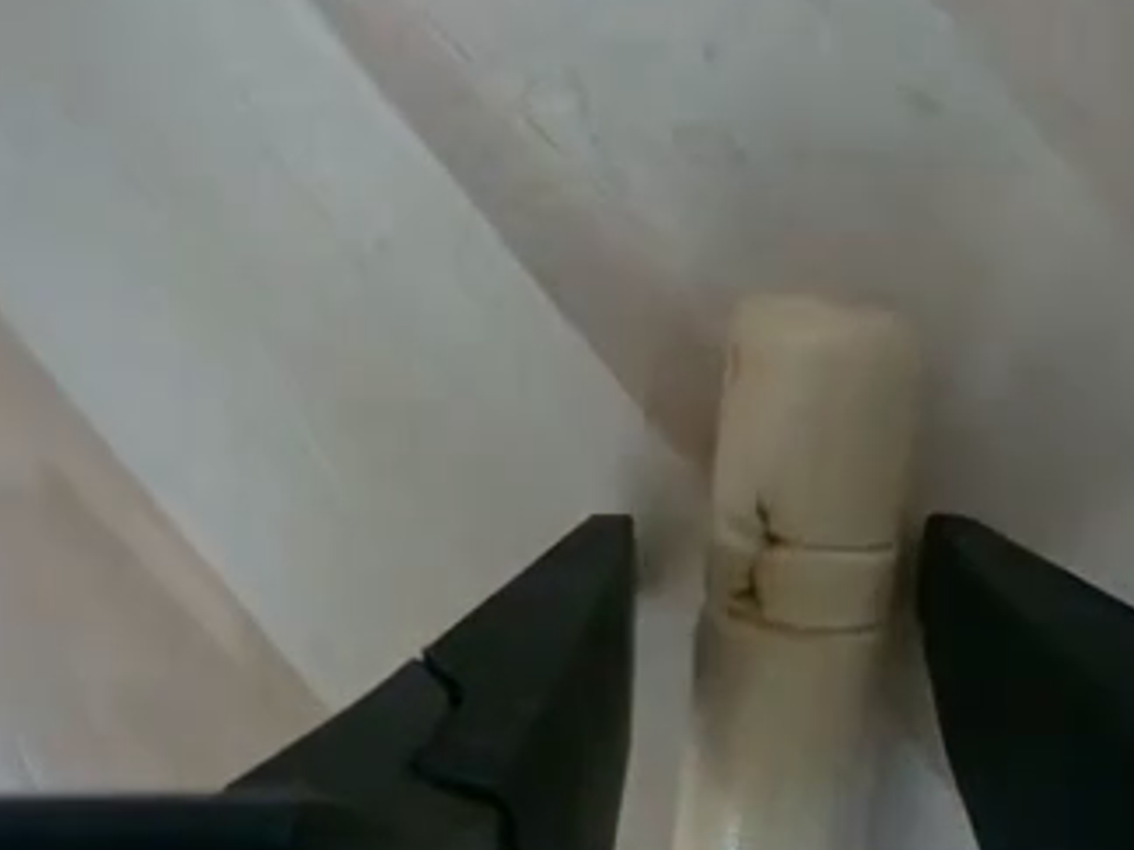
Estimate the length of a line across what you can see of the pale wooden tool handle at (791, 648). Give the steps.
Physical span ≈ 1.6 cm
Edge pixels: (699, 638), (880, 658)
Span in pixels = √((880 − 699)² + (658 − 638)²) = 182 px
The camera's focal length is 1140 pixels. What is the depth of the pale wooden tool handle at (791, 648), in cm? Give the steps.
Distance from the camera = focal length × physical span ÷ span in pixels = 1140 × 1.6 ÷ 182 = 10.0 cm
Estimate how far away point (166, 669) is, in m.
0.109
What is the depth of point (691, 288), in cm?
10.4
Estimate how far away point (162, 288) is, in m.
0.106
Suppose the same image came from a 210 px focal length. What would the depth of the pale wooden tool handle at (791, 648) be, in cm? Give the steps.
Distance from the camera = focal length × physical span ÷ span in pixels = 210 × 1.6 ÷ 182 = 1.8 cm
